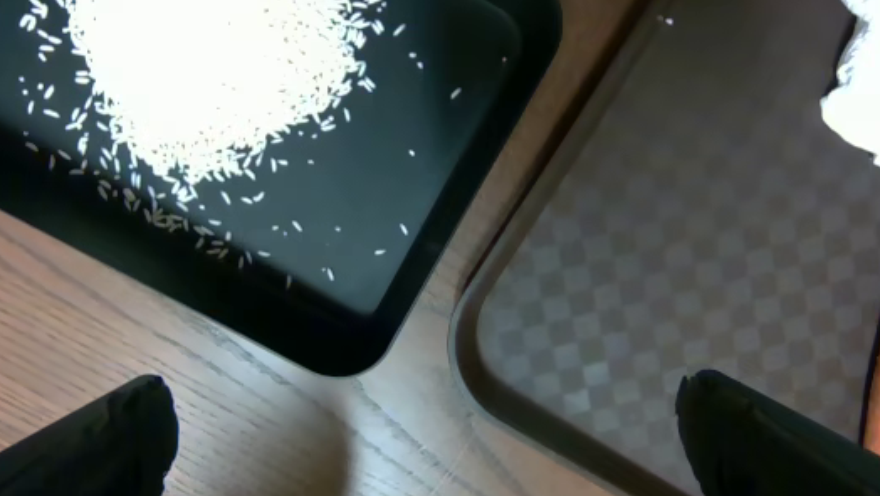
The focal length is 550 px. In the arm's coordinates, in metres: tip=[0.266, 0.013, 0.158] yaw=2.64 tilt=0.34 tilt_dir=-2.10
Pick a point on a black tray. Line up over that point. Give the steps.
Black tray: pixel (472, 0)
Where the gripper would land: (417, 240)
Error right in the picture ≈ 0.024 m
Error up in the picture ≈ 0.111 m
Picture right, in the arm's axes = (cos(yaw), sin(yaw)) = (cos(2.64), sin(2.64)) = (-0.877, 0.481)
Picture up, in the arm's axes = (-sin(yaw), cos(yaw)) = (-0.481, -0.877)
Move = error right × picture right + error up × picture up = 0.024 × (-0.877, 0.481) + 0.111 × (-0.481, -0.877) = (-0.074, -0.086) m
New position = tip + move = (0.266, 0.013) + (-0.074, -0.086) = (0.192, -0.073) m
Length of the move = √((-0.074)² + (-0.086)²) = 0.113 m
Lined up to begin with (within 0.02 m)? 0.113 ≥ 0.02, so no
